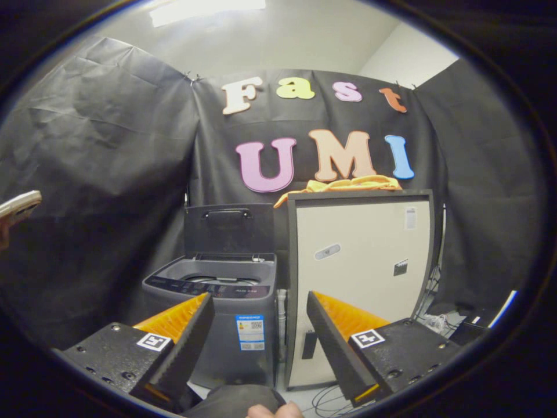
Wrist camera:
Compute the depth of the taller cabinet at (360, 278) in camera coordinates. No need to be exact. Answer: 0.36 m
Tell me if the spot at pixel (355, 86) is nearer to the camera than 0.48 m. Answer: No
Does the spot at pixel (103, 195) appear deeper in the image than the spot at pixel (184, 146)? Answer: No
How far off is the taller cabinet at (360, 278) from the spot at pixel (355, 86)? No need to be exact. Answer: 1.26 m
0.44 m — is the spot at pixel (204, 113) closer than that to the camera? Answer: No
For this photo, is the spot at pixel (252, 122) or the spot at pixel (165, 241) closer to the camera? Answer: The spot at pixel (165, 241)
